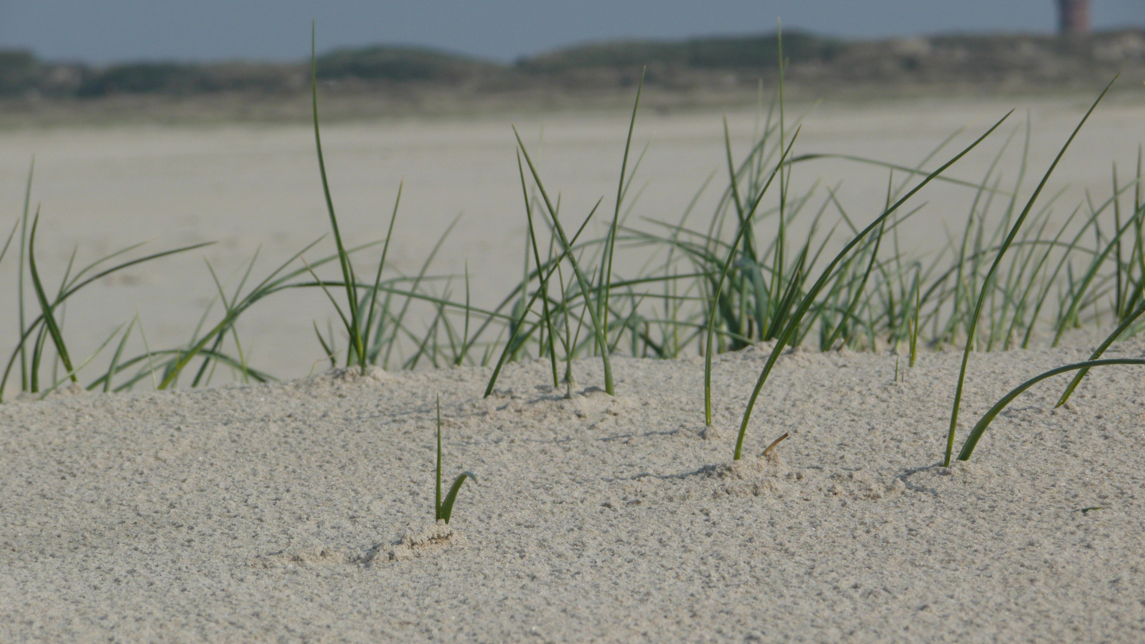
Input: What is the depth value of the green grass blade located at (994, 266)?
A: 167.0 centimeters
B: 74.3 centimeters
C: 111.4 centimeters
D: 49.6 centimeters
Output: C
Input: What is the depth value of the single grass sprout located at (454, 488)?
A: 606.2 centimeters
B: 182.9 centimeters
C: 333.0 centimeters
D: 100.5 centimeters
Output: D
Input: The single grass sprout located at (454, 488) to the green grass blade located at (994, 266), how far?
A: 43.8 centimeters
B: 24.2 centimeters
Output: A
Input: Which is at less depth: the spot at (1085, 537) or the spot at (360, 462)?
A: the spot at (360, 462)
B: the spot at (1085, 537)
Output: B
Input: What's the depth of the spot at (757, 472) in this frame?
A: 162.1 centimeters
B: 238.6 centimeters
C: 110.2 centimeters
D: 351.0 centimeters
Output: C
